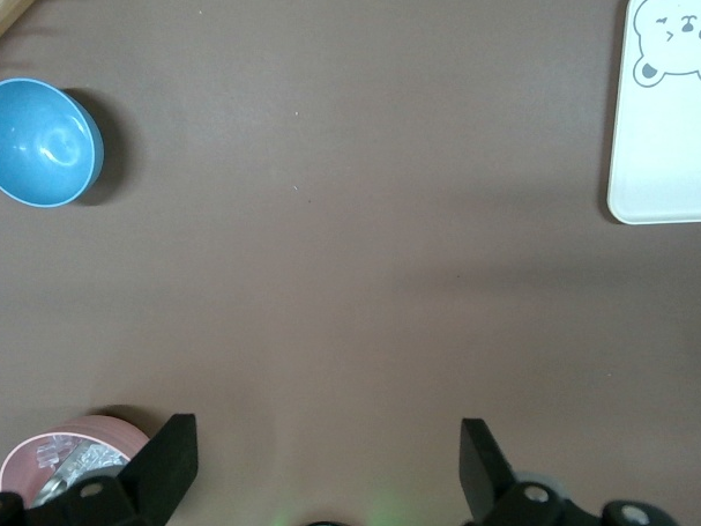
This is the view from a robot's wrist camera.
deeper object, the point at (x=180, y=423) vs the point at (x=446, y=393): The point at (x=446, y=393).
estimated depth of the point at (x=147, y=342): 606 mm.
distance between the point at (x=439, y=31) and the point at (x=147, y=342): 534 mm.
